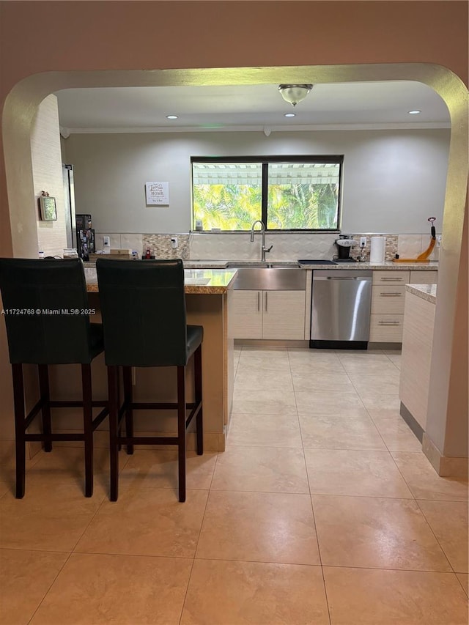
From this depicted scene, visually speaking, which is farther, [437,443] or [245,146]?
[245,146]

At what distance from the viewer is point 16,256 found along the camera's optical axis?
7.20 ft

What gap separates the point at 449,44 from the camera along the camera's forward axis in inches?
74.0

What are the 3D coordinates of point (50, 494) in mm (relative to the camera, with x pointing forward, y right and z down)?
(2059, -899, 887)

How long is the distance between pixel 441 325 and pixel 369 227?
2.96 metres

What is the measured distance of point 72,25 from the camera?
197cm

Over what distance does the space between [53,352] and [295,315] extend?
2.99 m

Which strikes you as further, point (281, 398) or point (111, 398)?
point (281, 398)

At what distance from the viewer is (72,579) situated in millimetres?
1549

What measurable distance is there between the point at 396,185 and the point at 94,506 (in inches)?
175

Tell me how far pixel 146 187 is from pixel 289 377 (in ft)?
9.32

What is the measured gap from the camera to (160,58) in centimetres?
197

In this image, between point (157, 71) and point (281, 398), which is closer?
point (157, 71)

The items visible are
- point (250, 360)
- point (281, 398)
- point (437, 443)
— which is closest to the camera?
point (437, 443)

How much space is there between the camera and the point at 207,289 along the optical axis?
2.15m

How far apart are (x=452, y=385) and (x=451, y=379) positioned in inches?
1.2

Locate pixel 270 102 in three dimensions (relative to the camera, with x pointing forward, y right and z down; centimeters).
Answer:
(389, 33, -194)

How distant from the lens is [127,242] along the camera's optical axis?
16.6ft

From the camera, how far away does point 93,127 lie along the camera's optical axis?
485cm

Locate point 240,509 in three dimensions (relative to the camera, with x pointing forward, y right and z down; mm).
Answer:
(1937, 29, 905)

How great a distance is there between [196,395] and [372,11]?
80.5 inches

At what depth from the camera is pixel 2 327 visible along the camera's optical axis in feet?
7.25

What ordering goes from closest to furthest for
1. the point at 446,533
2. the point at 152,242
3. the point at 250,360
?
1. the point at 446,533
2. the point at 250,360
3. the point at 152,242
